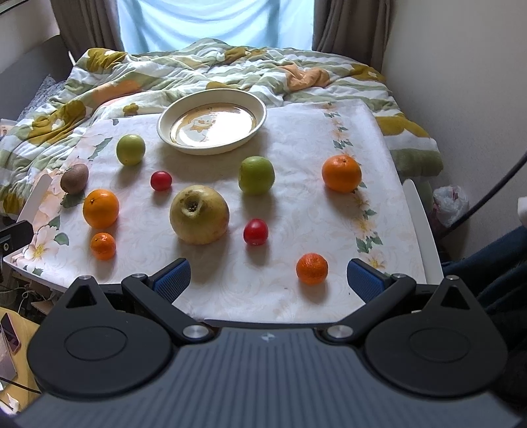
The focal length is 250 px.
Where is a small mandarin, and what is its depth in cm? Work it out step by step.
Pixel: (312, 268)
Edge pixels: (295, 269), (328, 269)
Size in pixels = 328 - 295 = 33 px
True size ≈ 3.5 cm
Depth = focal length × true size / size in pixels = 250 × 3.5 / 33 = 26.5 cm
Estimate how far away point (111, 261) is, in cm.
27.1
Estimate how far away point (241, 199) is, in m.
0.34
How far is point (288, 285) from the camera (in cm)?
26.4
